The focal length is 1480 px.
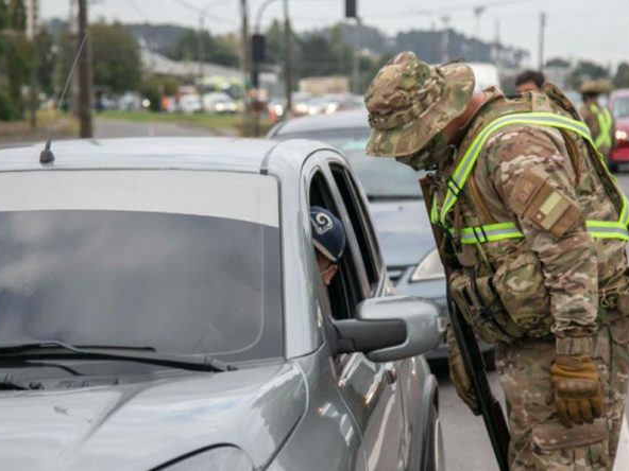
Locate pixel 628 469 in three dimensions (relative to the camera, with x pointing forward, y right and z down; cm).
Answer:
(672, 143, 106)

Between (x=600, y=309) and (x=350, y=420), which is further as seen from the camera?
(x=600, y=309)

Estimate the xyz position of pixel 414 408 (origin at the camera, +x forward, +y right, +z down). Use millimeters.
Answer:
(4864, 330, 571)

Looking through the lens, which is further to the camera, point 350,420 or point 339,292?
point 339,292

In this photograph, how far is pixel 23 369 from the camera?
3.62 m

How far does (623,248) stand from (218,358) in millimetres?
1447

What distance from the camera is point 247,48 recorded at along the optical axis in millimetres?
54869

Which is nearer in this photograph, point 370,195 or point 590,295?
point 590,295

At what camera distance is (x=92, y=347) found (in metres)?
3.68

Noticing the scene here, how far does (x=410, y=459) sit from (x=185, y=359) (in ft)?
3.63

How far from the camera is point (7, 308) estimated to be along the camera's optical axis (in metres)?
3.85

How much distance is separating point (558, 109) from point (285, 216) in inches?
42.3

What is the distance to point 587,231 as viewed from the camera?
4.23 metres

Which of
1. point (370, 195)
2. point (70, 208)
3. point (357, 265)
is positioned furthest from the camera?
point (370, 195)

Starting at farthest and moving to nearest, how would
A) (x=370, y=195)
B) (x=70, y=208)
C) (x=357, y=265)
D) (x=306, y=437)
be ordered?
(x=370, y=195) > (x=357, y=265) > (x=70, y=208) > (x=306, y=437)

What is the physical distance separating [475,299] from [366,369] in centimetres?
55

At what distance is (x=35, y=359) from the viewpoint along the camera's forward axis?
144 inches

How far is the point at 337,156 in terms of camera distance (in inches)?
208

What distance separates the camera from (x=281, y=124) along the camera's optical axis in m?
11.7

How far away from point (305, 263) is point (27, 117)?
6526cm

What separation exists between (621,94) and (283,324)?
29516mm

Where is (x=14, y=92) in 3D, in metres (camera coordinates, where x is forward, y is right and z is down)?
(55.67, -11.25, -5.36)

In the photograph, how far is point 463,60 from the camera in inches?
190
